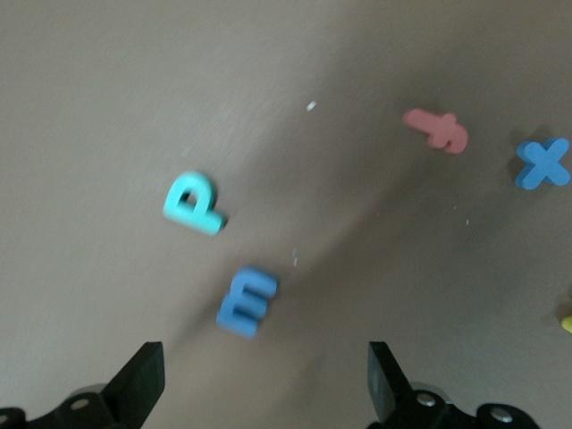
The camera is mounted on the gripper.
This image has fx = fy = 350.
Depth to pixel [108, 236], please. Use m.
Looks like 0.192 metres.
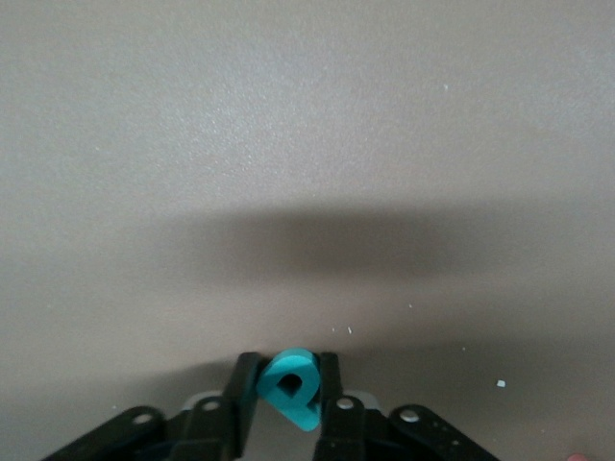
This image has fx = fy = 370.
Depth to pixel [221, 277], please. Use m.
Looks like 0.151 metres.
